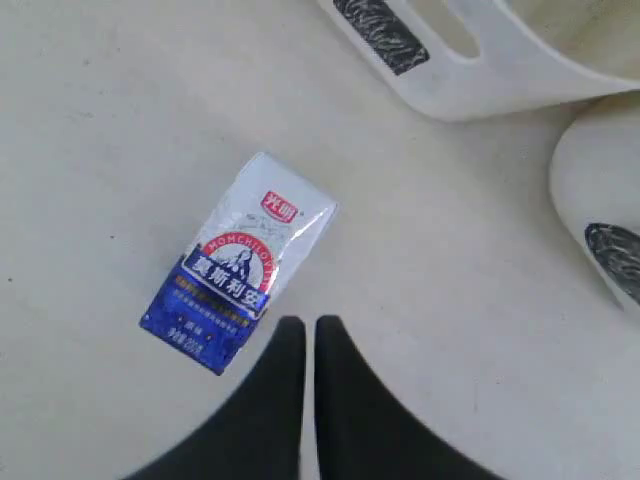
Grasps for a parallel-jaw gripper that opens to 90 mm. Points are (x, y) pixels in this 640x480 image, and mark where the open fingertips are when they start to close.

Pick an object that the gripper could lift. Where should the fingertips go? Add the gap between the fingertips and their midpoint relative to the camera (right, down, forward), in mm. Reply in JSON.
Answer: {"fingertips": [[184, 216], [297, 294]], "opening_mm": 72, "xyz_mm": [-40, 19, 257]}

